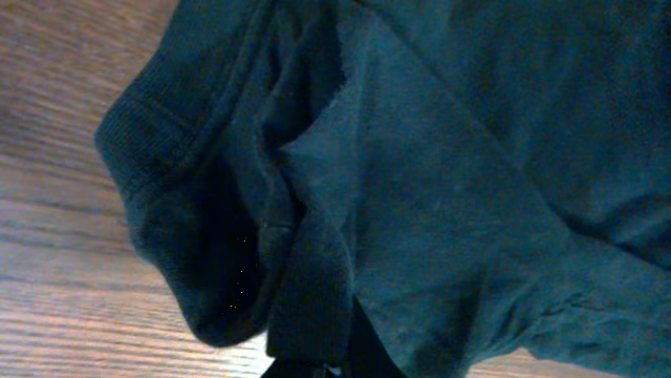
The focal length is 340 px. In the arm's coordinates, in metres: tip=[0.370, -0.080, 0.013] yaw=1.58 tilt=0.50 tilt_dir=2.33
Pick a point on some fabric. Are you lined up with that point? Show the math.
Fabric: at (451, 158)
Where the gripper would land: (311, 283)
Gap right in the picture ≈ 0.047 m
Gap up in the picture ≈ 0.042 m
Picture right, in the arm's axes = (cos(yaw), sin(yaw)) = (cos(1.58), sin(1.58)) = (-0.009, 1.000)
Picture up, in the arm's axes = (-sin(yaw), cos(yaw)) = (-1.000, -0.009)
Move = gap right × picture right + gap up × picture up = 0.047 × (-0.009, 1.000) + 0.042 × (-1.000, -0.009) = (-0.042, 0.047) m
Goal = tip + move = (0.370, -0.080) + (-0.042, 0.047) = (0.328, -0.033) m
Distance to move = √((-0.042)² + 0.047²) = 0.063 m
Lined up (within 0.02 m)? 0.063 ≥ 0.02, so no
